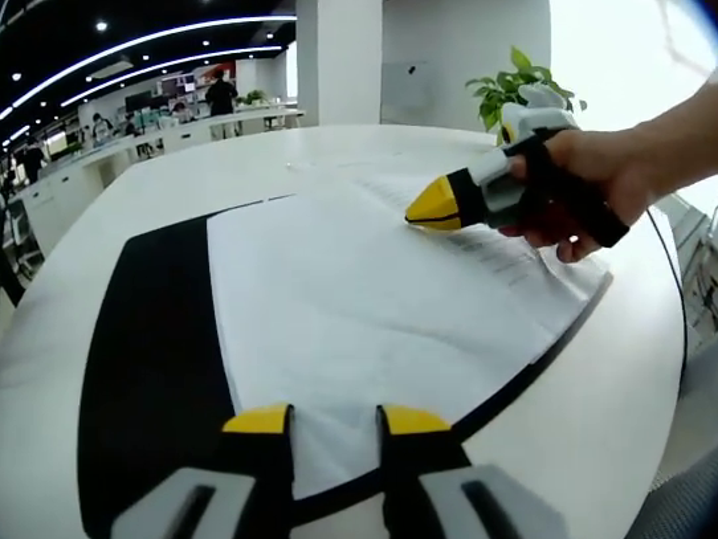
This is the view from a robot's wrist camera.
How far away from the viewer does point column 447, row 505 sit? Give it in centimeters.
4.5 cm

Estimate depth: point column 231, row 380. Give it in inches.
5.0 in

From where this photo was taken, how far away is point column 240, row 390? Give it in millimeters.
123 mm

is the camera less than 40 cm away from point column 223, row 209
Yes

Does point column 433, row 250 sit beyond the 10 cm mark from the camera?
Yes

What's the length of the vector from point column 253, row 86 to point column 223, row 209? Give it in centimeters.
740.9 cm

